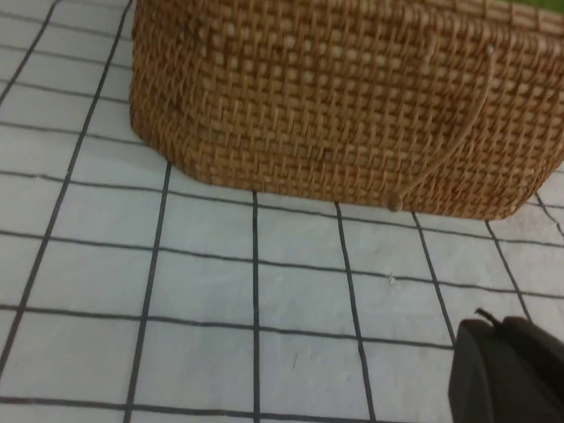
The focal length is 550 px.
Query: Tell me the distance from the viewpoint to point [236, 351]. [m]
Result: 0.243 m
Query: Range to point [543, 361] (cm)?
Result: 9.6 cm
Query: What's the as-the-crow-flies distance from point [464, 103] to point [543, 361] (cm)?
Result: 18.7 cm
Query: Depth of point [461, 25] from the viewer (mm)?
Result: 241 mm
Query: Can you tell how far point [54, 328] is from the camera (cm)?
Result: 23.1 cm
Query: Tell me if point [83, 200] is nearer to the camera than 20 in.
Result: yep
